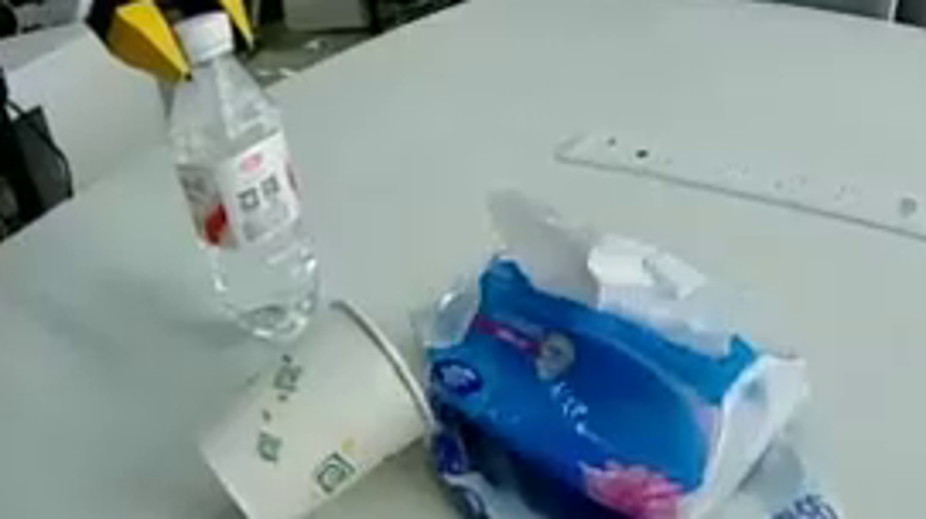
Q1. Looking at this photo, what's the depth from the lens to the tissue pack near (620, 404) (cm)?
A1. Approx. 26.1 centimetres

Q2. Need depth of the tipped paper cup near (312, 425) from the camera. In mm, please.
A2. Approx. 258 millimetres

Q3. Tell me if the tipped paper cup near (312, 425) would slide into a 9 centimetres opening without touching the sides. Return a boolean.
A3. True

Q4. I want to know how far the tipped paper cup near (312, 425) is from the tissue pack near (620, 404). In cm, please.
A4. Approx. 11.5 centimetres

